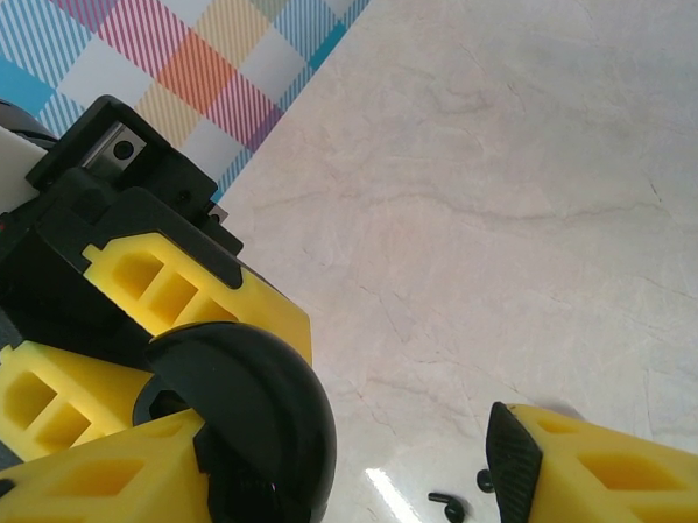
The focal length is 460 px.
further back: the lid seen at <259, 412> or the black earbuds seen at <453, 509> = the black earbuds
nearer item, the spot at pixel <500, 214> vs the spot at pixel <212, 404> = the spot at pixel <212, 404>
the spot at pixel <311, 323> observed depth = 515 millimetres
